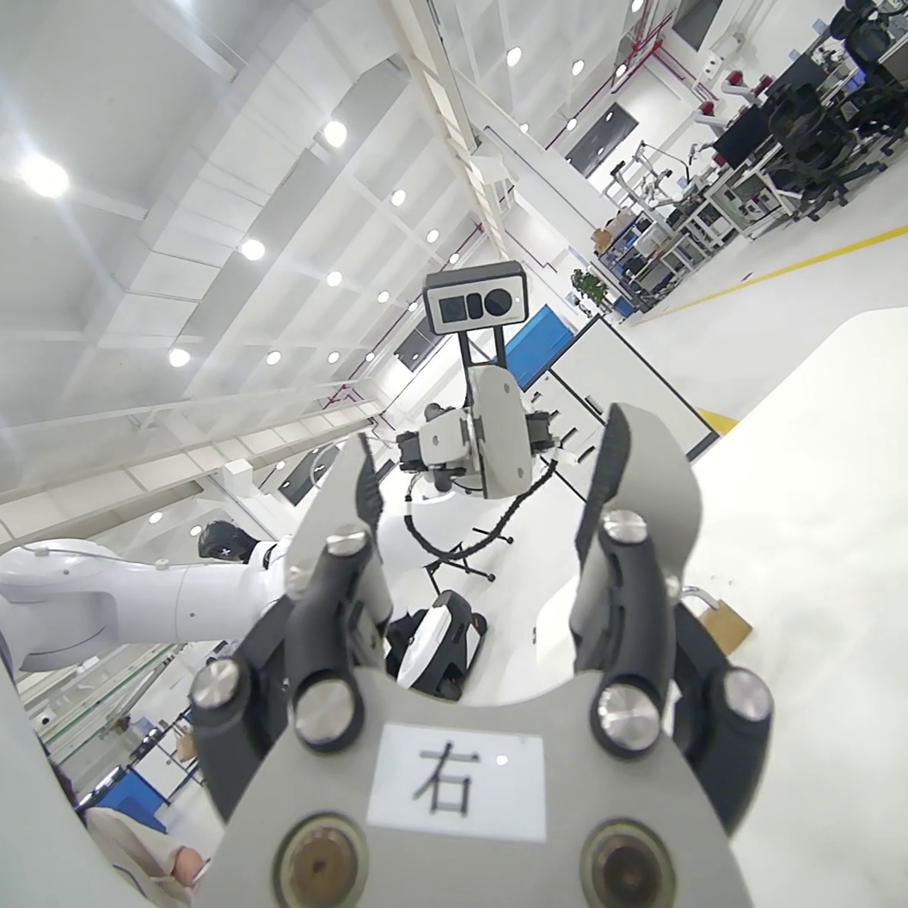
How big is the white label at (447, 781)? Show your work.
Physical size ~ 2.2 cm
Edges: (375, 775), (544, 790)
Apparent size = sqrt((544 - 375)**2 + (790 - 775)**2) = 170 px
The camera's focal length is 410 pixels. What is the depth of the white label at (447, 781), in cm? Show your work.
Distance = focal length * physical size / apparent size = 410 * 2.2 / 170 = 5.3 cm
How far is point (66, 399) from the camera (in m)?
3.771
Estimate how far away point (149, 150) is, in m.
2.959
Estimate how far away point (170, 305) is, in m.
3.924
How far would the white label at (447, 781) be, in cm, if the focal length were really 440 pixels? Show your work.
Distance = focal length * physical size / apparent size = 440 * 2.2 / 170 = 5.7 cm
